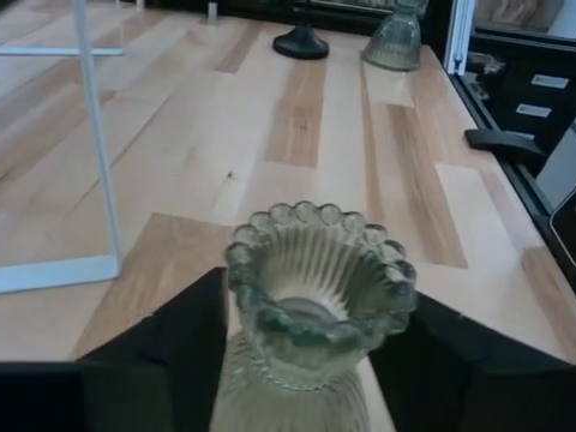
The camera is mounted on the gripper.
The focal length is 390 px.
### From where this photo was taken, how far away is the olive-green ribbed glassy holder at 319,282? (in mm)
Measured from the camera, the olive-green ribbed glassy holder at 319,282 is 104 mm away.

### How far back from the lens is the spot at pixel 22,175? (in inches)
In this image, the depth of the spot at pixel 22,175 is roughly 9 in.

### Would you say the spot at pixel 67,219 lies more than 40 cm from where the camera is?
No

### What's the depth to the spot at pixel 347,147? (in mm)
The distance between the lens and the spot at pixel 347,147 is 330 mm.

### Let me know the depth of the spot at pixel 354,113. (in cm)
The distance between the lens and the spot at pixel 354,113 is 39 cm.

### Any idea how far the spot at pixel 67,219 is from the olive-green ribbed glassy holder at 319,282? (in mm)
The real-world distance between the spot at pixel 67,219 and the olive-green ribbed glassy holder at 319,282 is approximately 174 mm.

